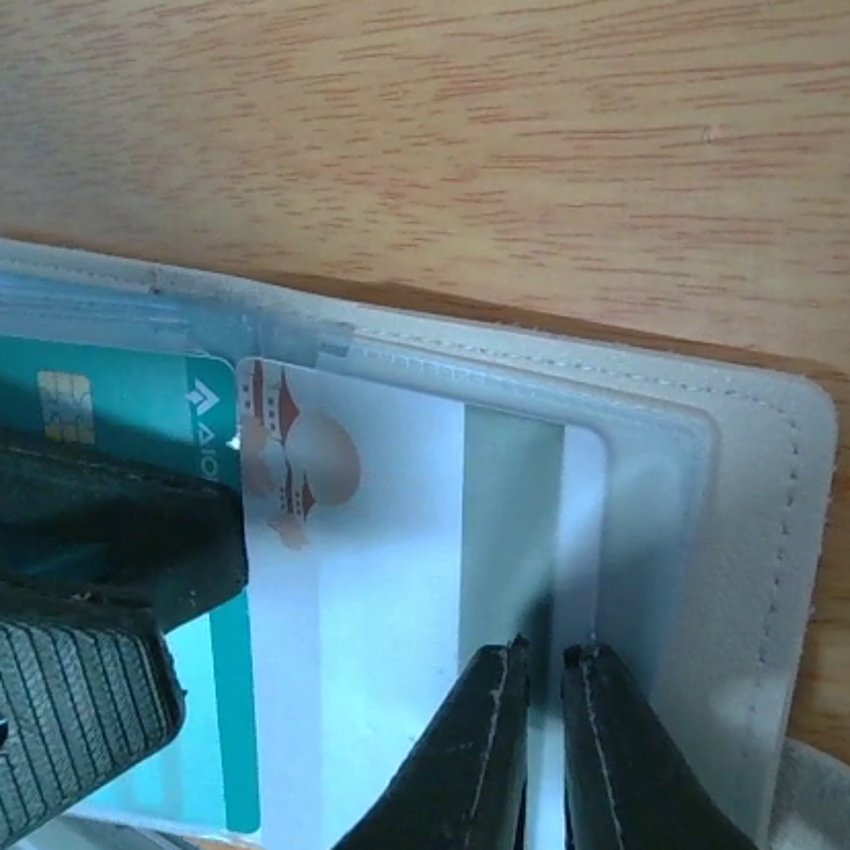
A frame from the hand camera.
[request] If you widened the canvas to add room next to the white red-marked card at pixel column 372, row 594 on the side away from the teal card at pixel column 33, row 399, which edge would you extend, left or right?
[reply] right
[request] If a gripper meant to grasp the leftmost of the teal card at pixel column 33, row 399 or the white red-marked card at pixel column 372, row 594 in the image slipped onto the other one, which did it end up grasping?
[reply] the white red-marked card
